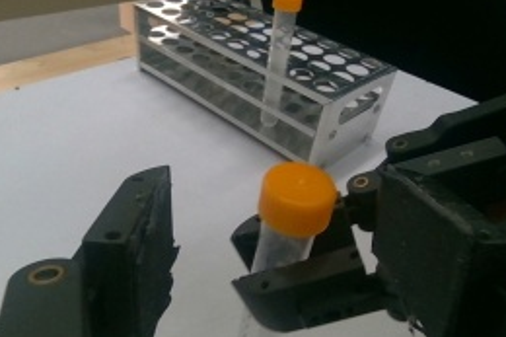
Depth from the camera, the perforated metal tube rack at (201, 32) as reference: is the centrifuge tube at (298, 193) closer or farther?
Closer.
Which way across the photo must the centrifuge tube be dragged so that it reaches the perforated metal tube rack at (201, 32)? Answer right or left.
Left.
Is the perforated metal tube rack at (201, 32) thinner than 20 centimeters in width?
Yes.
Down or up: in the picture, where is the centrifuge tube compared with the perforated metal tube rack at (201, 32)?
Down.
